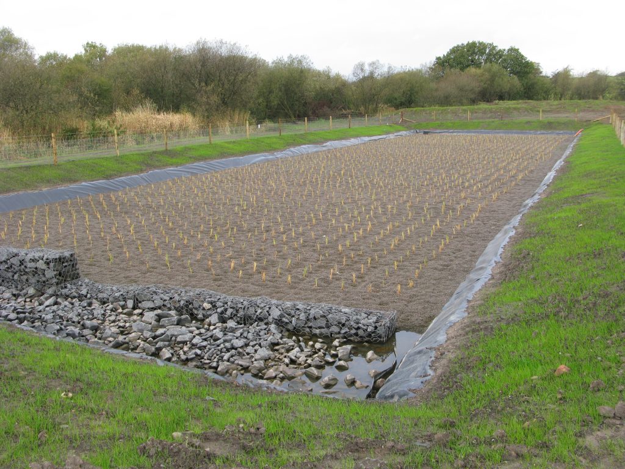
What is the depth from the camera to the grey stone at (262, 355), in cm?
675.8
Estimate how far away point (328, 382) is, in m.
6.266
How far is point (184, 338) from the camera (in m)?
7.195
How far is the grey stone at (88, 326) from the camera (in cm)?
769.5
